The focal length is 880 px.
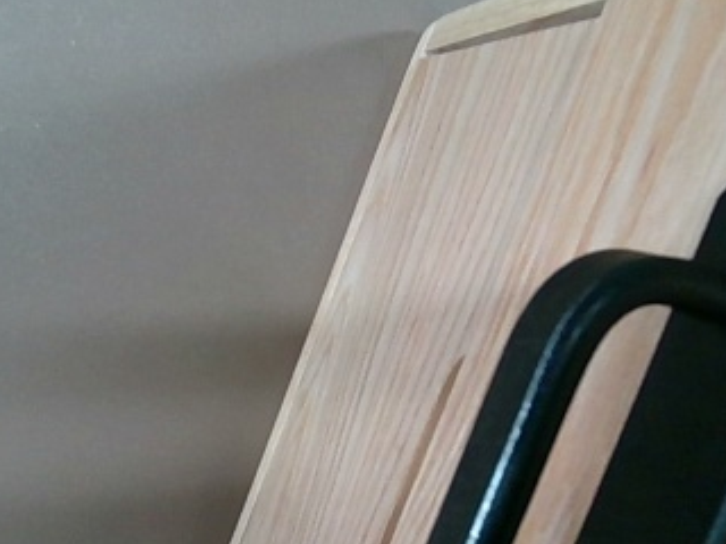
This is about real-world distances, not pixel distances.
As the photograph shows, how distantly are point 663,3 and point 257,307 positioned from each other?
8.36 inches

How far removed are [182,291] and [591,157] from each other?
0.200 m

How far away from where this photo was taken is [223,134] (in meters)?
0.353

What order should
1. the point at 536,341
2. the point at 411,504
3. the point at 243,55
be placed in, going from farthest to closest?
1. the point at 243,55
2. the point at 411,504
3. the point at 536,341

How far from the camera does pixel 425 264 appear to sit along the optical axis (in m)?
0.276

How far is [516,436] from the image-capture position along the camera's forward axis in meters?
0.117

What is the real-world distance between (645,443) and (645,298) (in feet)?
0.115

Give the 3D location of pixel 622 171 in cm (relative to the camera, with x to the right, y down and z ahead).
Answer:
(5.2, -2.0, 18.8)

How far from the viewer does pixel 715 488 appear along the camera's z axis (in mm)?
130

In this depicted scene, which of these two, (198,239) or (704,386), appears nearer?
(704,386)

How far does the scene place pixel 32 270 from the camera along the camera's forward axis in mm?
338

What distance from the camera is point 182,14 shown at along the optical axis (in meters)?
0.342

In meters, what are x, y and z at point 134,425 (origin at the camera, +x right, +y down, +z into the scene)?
(-0.096, 0.064, 0.359)

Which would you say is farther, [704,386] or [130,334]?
[130,334]

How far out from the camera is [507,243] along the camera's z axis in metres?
0.227

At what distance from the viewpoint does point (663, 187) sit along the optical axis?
6.84 inches

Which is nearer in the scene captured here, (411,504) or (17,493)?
(411,504)

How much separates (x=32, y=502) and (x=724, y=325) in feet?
0.992

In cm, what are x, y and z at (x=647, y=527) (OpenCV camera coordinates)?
(4.4, 4.0, 13.9)

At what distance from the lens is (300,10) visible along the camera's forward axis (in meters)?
0.355

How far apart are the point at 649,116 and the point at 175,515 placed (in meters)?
0.267

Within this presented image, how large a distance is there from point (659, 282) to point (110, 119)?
0.264 meters

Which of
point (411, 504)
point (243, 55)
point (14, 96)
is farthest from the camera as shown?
point (243, 55)
